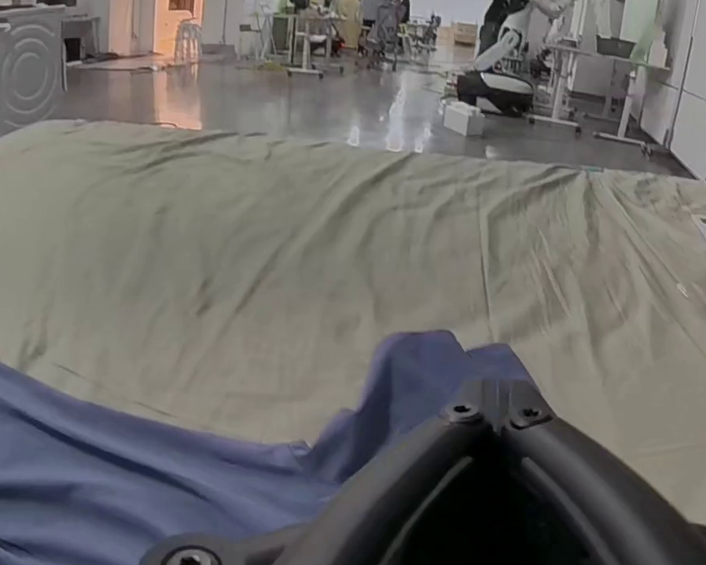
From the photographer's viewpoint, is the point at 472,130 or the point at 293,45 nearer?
the point at 472,130

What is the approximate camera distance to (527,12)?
322.8 cm

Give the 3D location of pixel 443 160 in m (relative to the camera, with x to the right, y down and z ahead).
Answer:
(0.185, -0.255, 0.901)

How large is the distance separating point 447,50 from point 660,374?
6882mm

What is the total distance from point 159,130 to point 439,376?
97.8 cm

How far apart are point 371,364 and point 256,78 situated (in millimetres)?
5347

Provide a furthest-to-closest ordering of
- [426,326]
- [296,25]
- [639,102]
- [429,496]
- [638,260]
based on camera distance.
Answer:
[296,25], [639,102], [638,260], [426,326], [429,496]

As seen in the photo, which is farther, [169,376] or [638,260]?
[638,260]

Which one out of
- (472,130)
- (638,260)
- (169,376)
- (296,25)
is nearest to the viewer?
(169,376)

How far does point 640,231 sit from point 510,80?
3.459 m

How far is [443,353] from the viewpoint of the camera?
0.395 m

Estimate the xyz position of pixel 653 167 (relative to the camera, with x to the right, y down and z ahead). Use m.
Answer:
(2.111, -0.773, 2.575)

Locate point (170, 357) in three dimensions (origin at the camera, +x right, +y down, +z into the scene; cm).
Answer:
(-17.1, 7.2, 40.2)

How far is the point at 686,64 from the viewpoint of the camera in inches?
91.54

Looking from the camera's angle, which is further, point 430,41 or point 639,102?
point 430,41

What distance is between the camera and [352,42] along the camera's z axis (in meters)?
6.177

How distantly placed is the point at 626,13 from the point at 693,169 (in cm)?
210.1

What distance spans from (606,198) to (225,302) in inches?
26.96

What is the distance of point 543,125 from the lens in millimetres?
3456

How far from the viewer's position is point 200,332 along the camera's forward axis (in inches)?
16.98

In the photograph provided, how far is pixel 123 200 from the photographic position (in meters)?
0.681

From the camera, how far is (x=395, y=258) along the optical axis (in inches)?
21.93

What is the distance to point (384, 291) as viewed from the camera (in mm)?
495
